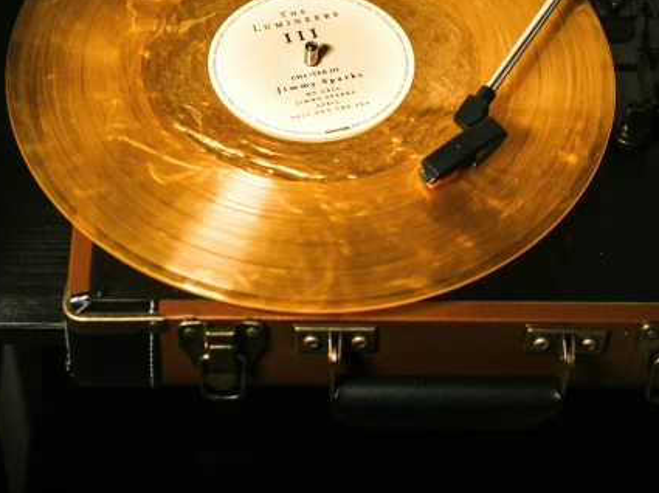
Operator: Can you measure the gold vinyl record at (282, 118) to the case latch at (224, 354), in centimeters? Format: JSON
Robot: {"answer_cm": 12.0}
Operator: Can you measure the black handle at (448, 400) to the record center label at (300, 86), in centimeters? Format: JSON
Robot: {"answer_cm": 17.1}
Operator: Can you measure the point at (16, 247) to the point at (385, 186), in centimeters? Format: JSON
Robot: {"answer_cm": 18.7}
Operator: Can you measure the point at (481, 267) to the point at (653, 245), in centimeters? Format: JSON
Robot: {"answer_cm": 9.7}
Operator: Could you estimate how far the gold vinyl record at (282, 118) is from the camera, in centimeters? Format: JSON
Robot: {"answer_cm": 94.1}
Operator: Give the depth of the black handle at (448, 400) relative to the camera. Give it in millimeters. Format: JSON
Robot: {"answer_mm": 906}
